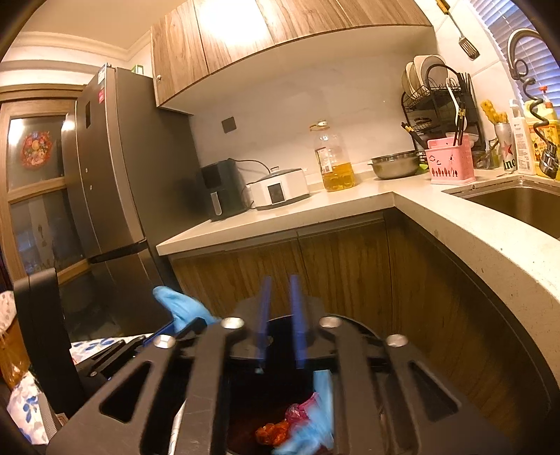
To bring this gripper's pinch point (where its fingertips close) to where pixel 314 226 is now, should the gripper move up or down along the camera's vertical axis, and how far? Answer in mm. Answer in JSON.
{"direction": "up", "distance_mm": 46}

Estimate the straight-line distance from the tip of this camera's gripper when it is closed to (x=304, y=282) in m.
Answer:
0.66

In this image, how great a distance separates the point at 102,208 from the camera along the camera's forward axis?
77.2 centimetres

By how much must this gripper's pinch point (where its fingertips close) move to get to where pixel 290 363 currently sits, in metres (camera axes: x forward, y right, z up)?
(0.170, 0.018, -0.178)

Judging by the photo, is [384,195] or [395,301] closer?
[384,195]

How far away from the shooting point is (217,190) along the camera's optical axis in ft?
3.52

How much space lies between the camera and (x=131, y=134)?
78.6 cm

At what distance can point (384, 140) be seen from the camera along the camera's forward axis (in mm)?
1033

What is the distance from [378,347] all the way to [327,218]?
60.8cm

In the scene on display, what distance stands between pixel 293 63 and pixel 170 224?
1.08 m

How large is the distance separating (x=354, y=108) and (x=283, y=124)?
422mm

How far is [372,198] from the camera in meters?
0.60

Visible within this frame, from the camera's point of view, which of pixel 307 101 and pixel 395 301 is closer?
pixel 395 301

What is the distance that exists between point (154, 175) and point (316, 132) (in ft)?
2.71

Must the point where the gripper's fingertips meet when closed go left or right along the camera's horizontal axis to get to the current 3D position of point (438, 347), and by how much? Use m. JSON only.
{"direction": "right", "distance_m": 0.373}

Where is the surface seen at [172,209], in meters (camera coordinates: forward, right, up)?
(1.027, -0.551, 0.101)

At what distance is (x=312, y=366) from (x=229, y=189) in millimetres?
1106

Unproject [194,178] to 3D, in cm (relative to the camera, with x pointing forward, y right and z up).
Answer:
(125.9, -52.4, 31.8)

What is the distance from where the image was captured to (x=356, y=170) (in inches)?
43.59

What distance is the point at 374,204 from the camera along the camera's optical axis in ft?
2.00

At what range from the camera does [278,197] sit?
0.93 meters

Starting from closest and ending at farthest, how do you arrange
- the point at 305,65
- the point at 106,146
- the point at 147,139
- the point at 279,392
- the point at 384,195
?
the point at 279,392
the point at 384,195
the point at 106,146
the point at 147,139
the point at 305,65

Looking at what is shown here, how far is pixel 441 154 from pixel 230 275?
2.814 ft

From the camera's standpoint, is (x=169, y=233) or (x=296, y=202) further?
(x=169, y=233)

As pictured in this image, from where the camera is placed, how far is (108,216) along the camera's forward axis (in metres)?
0.77

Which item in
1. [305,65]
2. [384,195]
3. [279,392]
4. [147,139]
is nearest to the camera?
[279,392]

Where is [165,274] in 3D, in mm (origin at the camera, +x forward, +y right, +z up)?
(900, -527, -210)
